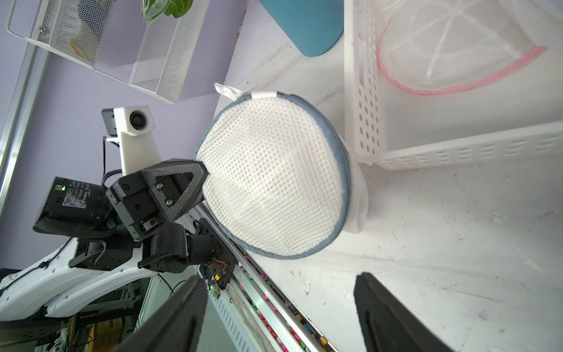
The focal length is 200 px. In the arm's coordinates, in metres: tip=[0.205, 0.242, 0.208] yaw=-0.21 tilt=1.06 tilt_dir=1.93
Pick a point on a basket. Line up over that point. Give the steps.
Basket: at (499, 121)
Spot straight below the gripper: (397, 266)
Error right in the picture ≈ 0.113 m
Error up in the picture ≈ 0.125 m
Picture right, in the arm's axes = (cos(yaw), sin(yaw)) = (cos(-0.21), sin(-0.21)) = (0.978, -0.208)
Picture up, in the arm's axes = (-sin(yaw), cos(yaw)) = (0.208, 0.978)
Move = error right · picture right + error up · picture up = 0.113 · (0.978, -0.208) + 0.125 · (0.208, 0.978) = (0.137, 0.099) m
New position = tip + move = (0.205, 0.242) + (0.137, 0.099) = (0.342, 0.341) m
Distance to move = √(0.137² + 0.099²) = 0.169 m
Lined up already (within 0.02 m)? 0.169 ≥ 0.02, so no
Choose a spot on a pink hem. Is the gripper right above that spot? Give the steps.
Pink hem: at (468, 86)
Spot straight below the gripper: (397, 266)
Error right in the picture ≈ 0.102 m
Error up in the picture ≈ 0.169 m
Picture right, in the arm's axes = (cos(yaw), sin(yaw)) = (cos(-0.21), sin(-0.21)) = (0.978, -0.208)
Picture up, in the arm's axes = (-sin(yaw), cos(yaw)) = (0.208, 0.978)
Move = error right · picture right + error up · picture up = 0.102 · (0.978, -0.208) + 0.169 · (0.208, 0.978) = (0.135, 0.144) m
New position = tip + move = (0.205, 0.242) + (0.135, 0.144) = (0.340, 0.386) m
Distance to move = √(0.135² + 0.144²) = 0.197 m
Lined up (within 0.02 m)? 0.197 ≥ 0.02, so no
